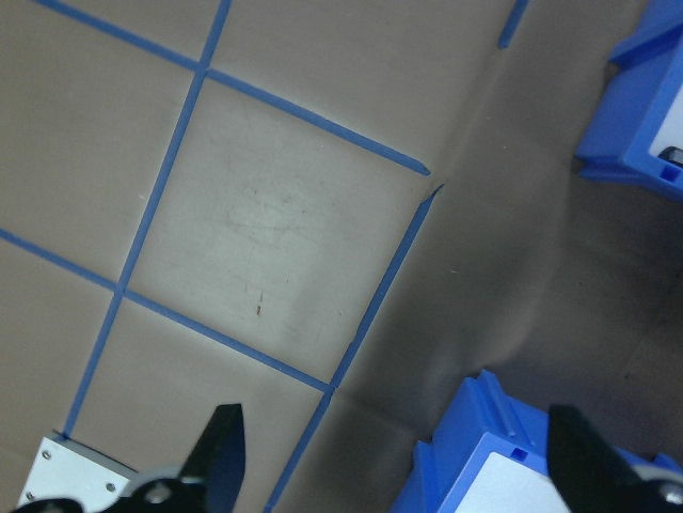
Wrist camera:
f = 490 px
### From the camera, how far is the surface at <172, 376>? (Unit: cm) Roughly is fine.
52

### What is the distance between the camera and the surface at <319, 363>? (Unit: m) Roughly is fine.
0.50

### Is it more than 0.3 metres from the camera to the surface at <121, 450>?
yes

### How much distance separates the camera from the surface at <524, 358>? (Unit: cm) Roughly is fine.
47

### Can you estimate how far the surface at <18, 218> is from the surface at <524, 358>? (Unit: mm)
526

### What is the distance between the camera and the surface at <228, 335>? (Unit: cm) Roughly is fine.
50

